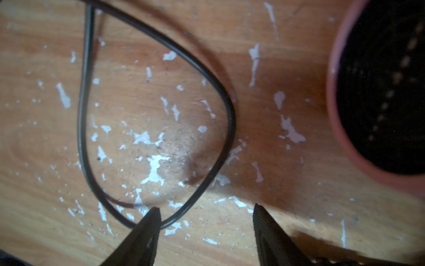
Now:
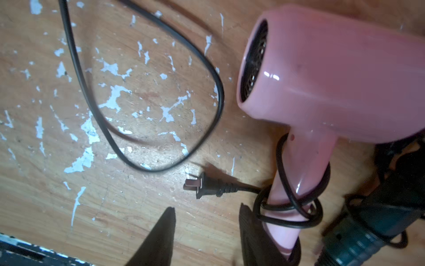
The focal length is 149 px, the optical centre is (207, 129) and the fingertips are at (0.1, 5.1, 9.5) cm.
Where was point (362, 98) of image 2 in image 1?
out of view
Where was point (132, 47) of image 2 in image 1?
[156, 107]
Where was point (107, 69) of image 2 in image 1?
[138, 140]
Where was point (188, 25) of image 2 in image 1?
[218, 46]
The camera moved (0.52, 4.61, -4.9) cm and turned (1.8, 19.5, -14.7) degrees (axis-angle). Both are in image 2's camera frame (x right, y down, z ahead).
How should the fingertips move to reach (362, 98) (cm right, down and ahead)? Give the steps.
In image 1: out of view, so can't triangulate
Estimated depth ≈ 8.9 cm
Right of the camera ≈ 9.3 cm
Down from the camera ≈ -1.7 cm
From the fingertips = (right, down, depth) - fingertips = (9.3, -1.7, 8.9) - (0.1, 5.1, 9.5) = (9.2, -6.8, -0.6) cm
Would the fingertips close on that exact spot? no
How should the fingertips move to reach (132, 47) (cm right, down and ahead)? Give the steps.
In image 1: (156, 107)
Lens distortion: small, but non-square pixels can throw off triangulation
Estimated depth ≈ 14.0 cm
Right of the camera ≈ -7.1 cm
Down from the camera ≈ -7.2 cm
From the fingertips = (right, down, depth) - fingertips = (-7.1, -7.2, 14.0) - (0.1, 5.1, 9.5) = (-7.2, -12.3, 4.5) cm
Would the fingertips close on that exact spot? no
